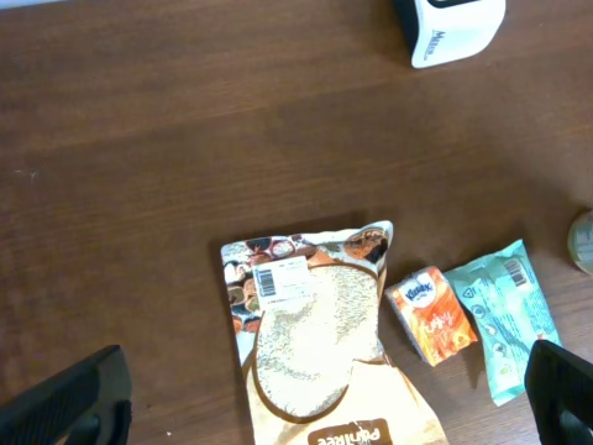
I need the distance from the fingertips to the barcode at <515, 270>. Use cm. No need to be exact. 31cm
How far from the camera would you say the printed white label at <282, 277> is? Use cm. No need to be exact. 36cm
Do we move right or left to line up with the printed white label at <282, 277>? left
